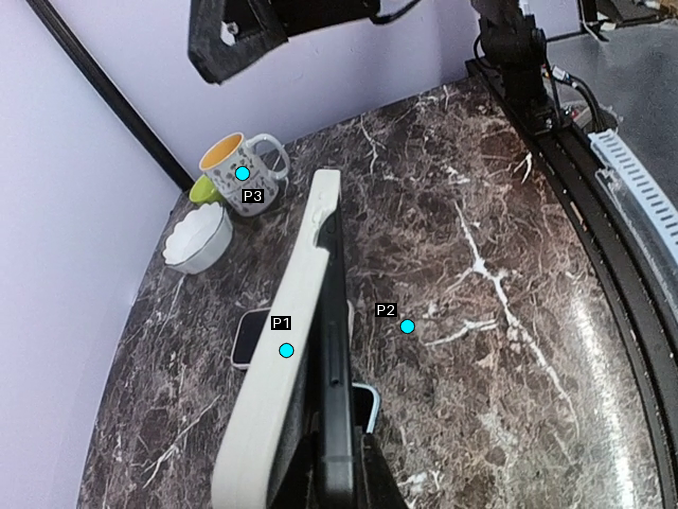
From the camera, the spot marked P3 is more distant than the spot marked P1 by 45.3 cm.
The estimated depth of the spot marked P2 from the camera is 34.9 cm.
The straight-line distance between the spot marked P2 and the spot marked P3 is 34.4 cm.
